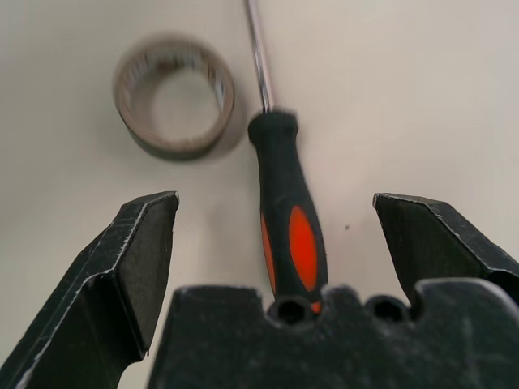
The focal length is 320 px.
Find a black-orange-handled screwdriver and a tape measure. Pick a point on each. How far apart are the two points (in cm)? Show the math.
Black-orange-handled screwdriver: pixel (290, 228), depth ≈ 13.3 cm
Tape measure: pixel (163, 56), depth ≈ 15.5 cm
Gap across the image ≈ 10.0 cm
Depth gap = 15.5 - 13.3 = 2.2 cm
Straight-line distance = sqrt(gap across the image^2 + depth gap^2) = sqrt(10.0^2 + 2.2^2) = 10.2 cm
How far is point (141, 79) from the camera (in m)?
0.152
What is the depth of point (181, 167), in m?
0.151
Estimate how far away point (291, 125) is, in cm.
15.1
